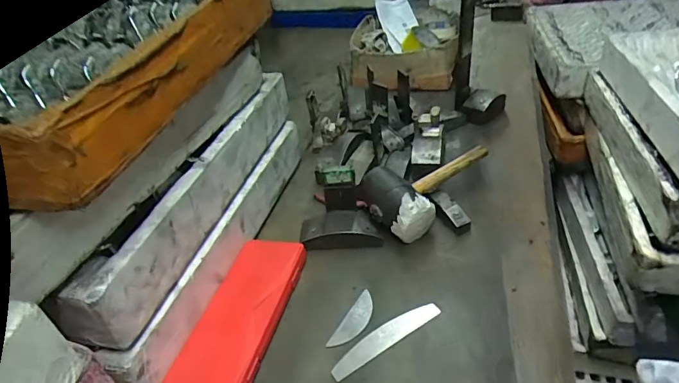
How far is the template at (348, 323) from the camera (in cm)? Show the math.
Endpoints: (368, 289), (327, 347)
Physical size ≈ 9.3 cm
Apparent size = √((368 − 327)² + (347 − 289)²) = 71 px
Focal length ≈ 450 px
Distance from the camera = focal length × physical size ÷ apparent size = 450 × 9.3 ÷ 71 = 58.9 cm
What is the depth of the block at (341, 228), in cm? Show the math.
Endpoints: (299, 239), (381, 235)
Physical size ≈ 12.8 cm
Apparent size = √((381 − 299)² + (239 − 235)²) = 82 px
Distance from the camera = focal length × physical size ÷ apparent size = 450 × 12.8 ÷ 82 = 70.2 cm
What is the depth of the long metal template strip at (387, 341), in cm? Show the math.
Endpoints: (331, 373), (434, 303)
Physical size ≈ 15.5 cm
Apparent size = √((434 − 331)² + (373 − 303)²) = 125 px
Distance from the camera = focal length × physical size ÷ apparent size = 450 × 15.5 ÷ 125 = 55.8 cm
